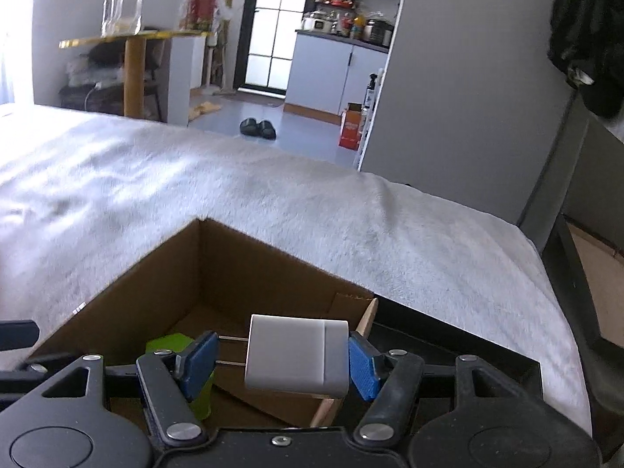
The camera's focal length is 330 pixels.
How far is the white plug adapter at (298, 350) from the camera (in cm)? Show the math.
Real span ≈ 3.0 cm
Opposite edges: (295, 394), (301, 318)
Span in the image = √((301 - 295)² + (394 - 318)²) = 76 px
Distance = focal length · real span / span in the image = 330 · 3.0 / 76 = 13.0 cm
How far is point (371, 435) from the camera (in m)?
0.05
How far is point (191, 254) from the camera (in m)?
0.25
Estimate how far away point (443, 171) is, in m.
1.33
